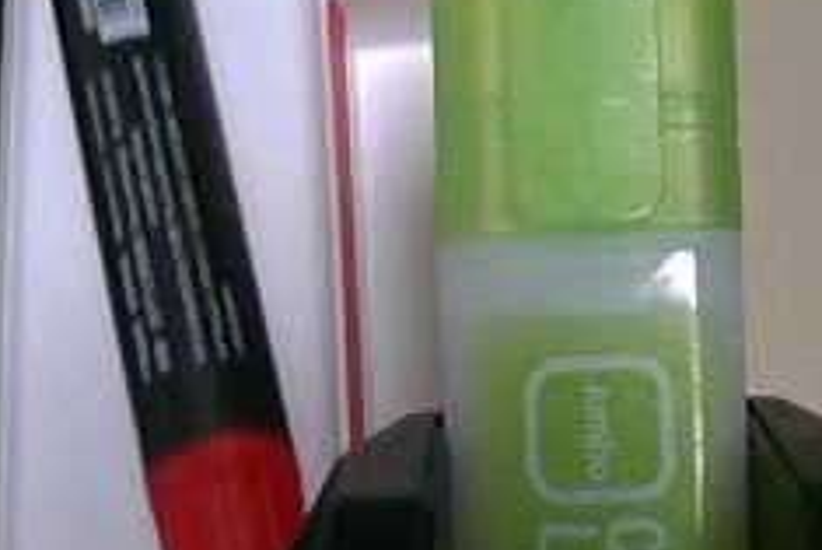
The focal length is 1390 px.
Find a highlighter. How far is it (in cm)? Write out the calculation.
Location: (582, 317)
Edges: (449, 420), (742, 411)
Apparent span = sqrt((742 - 449)^2 + (420 - 411)^2) = 293 px
Physical span ≈ 2.3 cm
Distance from the camera = focal length * physical span / apparent span = 1390 * 2.3 / 293 = 10.9 cm
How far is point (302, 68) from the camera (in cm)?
18.6
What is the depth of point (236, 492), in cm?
15.7
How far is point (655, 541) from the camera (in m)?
0.106
